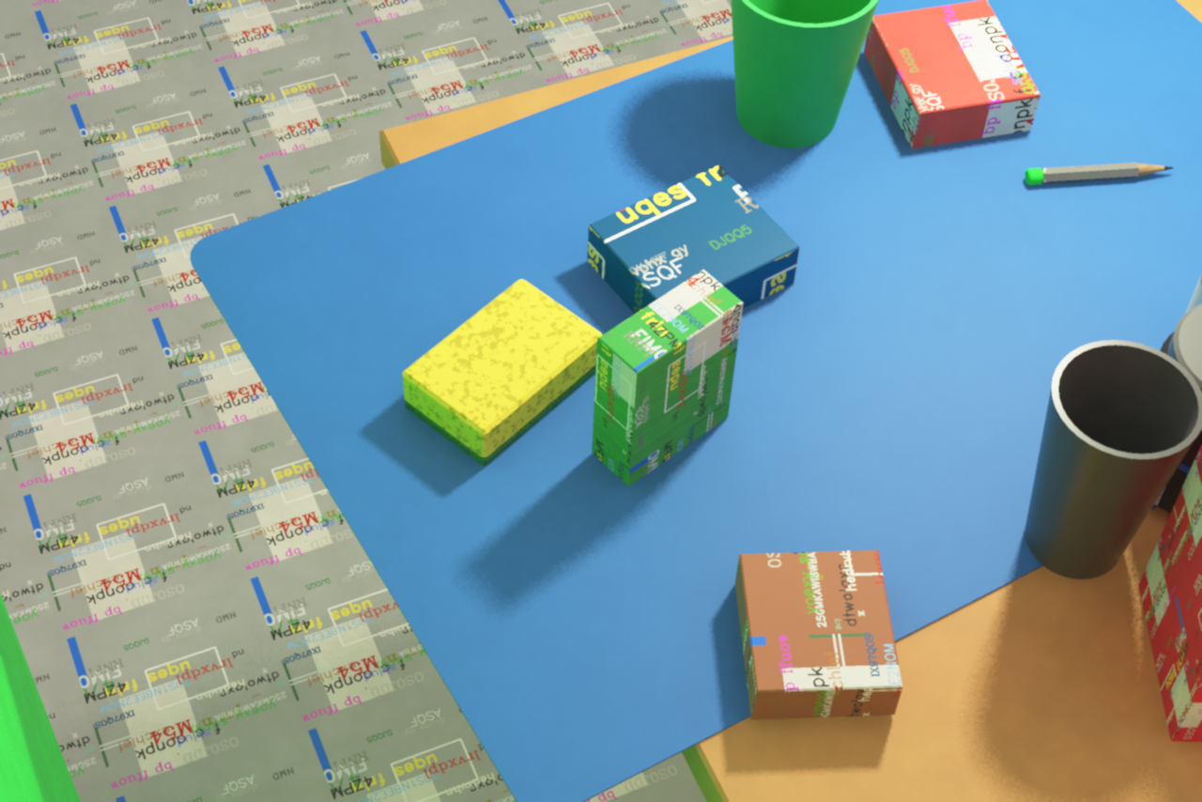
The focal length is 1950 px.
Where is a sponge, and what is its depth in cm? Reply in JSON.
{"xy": [501, 371], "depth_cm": 100.3}
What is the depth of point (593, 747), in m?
0.902
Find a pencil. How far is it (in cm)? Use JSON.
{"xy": [1090, 173], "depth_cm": 113.8}
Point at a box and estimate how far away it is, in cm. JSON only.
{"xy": [817, 635], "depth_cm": 91.3}
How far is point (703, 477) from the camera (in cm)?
100.1
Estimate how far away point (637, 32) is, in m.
2.252
